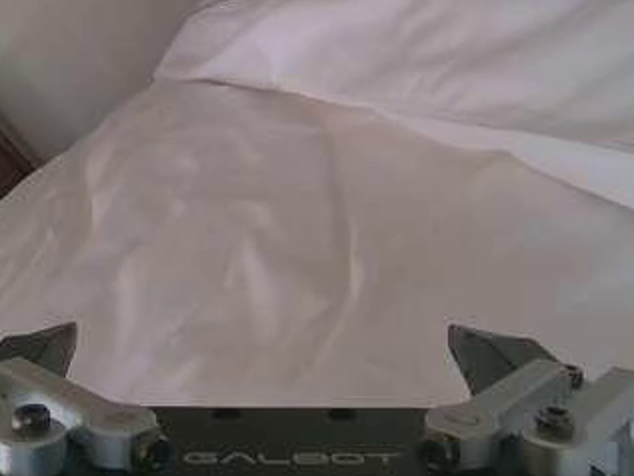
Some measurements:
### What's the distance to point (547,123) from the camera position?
About 374mm.

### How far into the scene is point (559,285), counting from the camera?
About 351mm.

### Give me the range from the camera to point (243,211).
About 637mm.

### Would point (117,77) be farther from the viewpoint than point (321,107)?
Yes.

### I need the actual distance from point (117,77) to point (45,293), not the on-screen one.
About 2760mm.

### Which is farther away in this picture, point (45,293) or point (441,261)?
Point (45,293).

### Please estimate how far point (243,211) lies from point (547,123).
About 313mm.

